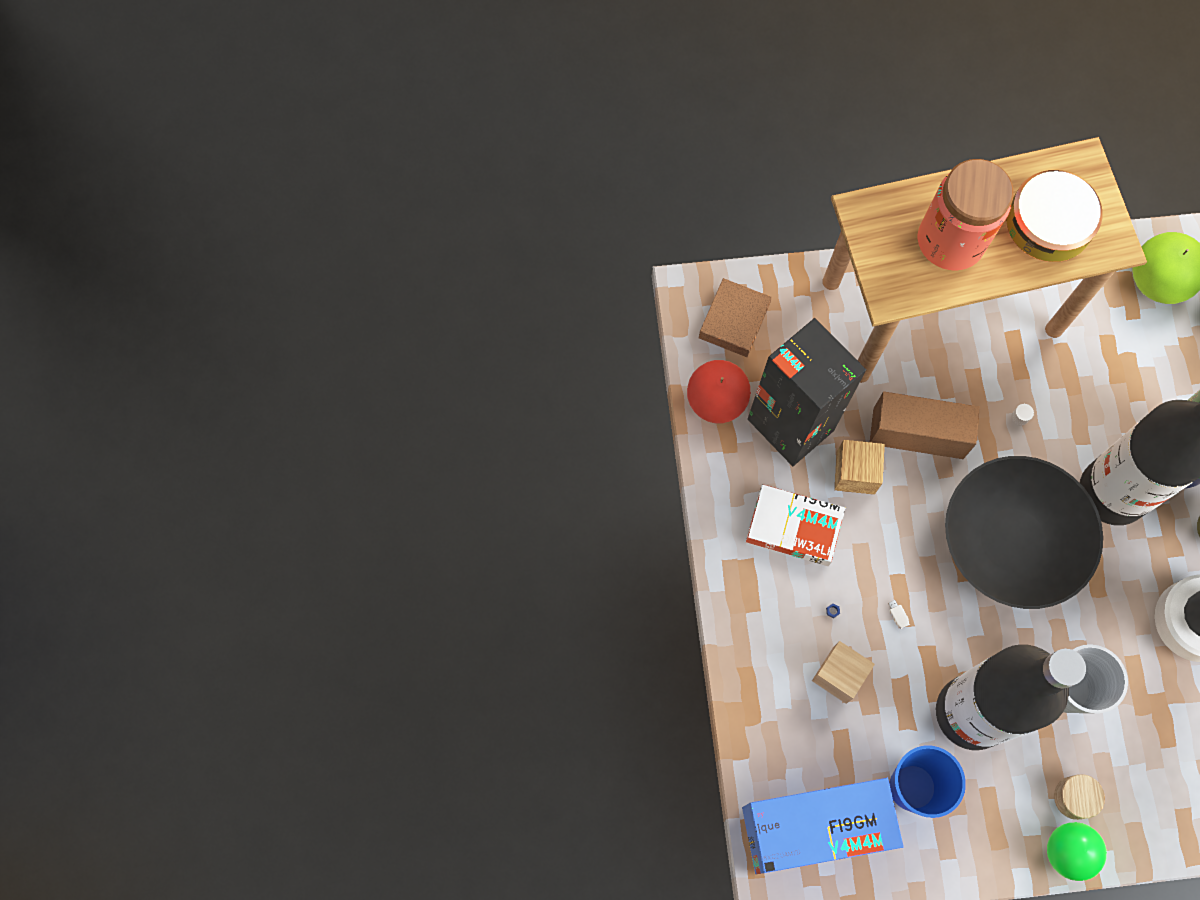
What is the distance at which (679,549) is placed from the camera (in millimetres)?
2156

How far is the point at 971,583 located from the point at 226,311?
4.269 feet

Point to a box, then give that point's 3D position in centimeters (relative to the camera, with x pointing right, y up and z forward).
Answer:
[822,826], at (20.9, -35.3, 135.5)

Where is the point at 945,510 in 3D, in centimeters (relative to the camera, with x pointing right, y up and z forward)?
(36.5, -6.4, 152.6)

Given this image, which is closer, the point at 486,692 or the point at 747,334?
the point at 747,334

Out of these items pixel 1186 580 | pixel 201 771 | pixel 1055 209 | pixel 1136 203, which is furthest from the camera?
pixel 1136 203

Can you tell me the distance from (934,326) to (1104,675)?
414 millimetres

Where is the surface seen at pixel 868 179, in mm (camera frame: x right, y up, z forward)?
(435, 439, 2341)

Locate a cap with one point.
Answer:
[1022,414]

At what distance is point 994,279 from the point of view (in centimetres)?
139.5

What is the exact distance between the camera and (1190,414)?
1306 millimetres

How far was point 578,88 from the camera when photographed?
2.39 meters

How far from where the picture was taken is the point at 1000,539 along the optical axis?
1.51 meters

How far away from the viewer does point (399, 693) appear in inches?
82.22

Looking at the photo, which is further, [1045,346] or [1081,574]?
[1045,346]

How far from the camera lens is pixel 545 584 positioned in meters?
2.14

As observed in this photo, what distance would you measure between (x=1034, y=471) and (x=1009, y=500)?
0.134 feet

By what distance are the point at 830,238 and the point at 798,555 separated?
0.94 metres

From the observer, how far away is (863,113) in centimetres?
237.7
